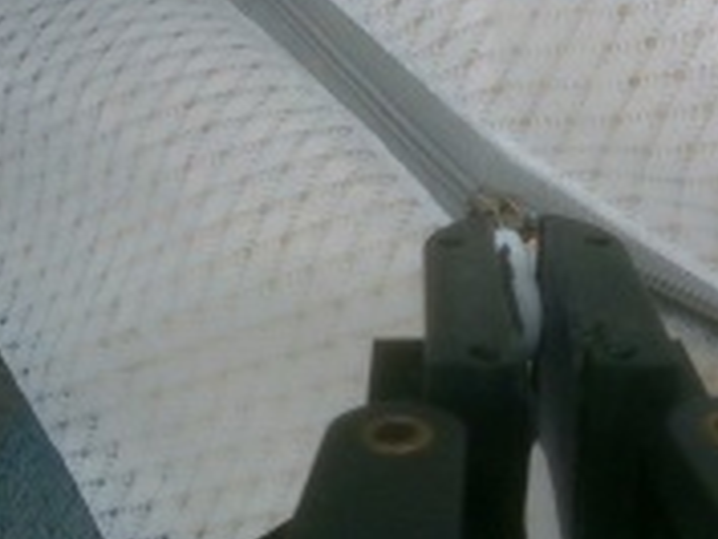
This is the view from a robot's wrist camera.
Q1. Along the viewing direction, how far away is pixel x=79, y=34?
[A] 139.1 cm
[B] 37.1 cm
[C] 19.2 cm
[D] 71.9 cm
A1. C

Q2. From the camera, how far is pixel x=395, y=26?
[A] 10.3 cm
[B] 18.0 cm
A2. B

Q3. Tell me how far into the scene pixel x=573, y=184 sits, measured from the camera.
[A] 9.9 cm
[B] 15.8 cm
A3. B

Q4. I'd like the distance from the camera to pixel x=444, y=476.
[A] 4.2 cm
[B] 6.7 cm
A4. B

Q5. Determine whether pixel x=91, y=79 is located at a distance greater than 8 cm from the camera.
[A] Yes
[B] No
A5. A

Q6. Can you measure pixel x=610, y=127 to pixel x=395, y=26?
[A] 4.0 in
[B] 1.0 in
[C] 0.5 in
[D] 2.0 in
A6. D

